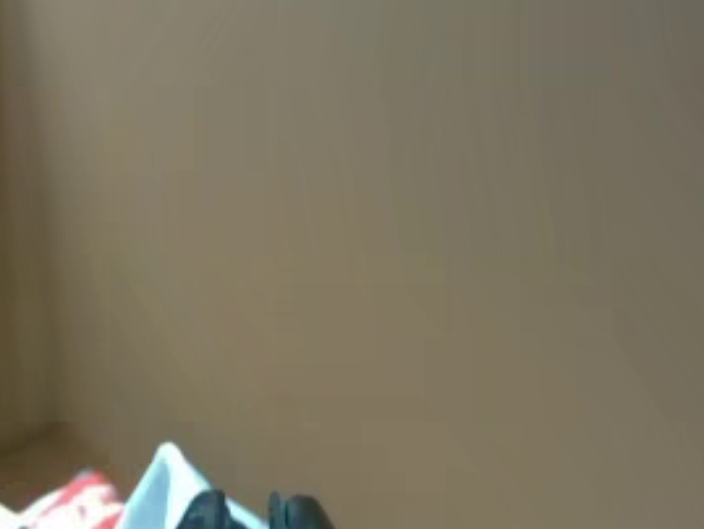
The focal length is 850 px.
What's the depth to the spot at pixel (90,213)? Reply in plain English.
The z-distance from the camera to the spot at pixel (90,213) is 88.9 cm.
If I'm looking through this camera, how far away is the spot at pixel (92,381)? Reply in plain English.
From where the picture was taken, the spot at pixel (92,381) is about 100.1 cm away.
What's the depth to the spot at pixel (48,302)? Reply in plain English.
Looking through the camera, the spot at pixel (48,302) is about 100.5 cm away.
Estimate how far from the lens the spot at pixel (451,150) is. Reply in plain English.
The camera depth at the spot at pixel (451,150) is 56.7 cm.
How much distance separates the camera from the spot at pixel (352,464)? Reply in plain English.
The z-distance from the camera to the spot at pixel (352,464) is 71.9 cm.
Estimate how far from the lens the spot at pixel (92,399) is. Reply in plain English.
The camera is separated from the spot at pixel (92,399) by 101.4 cm.
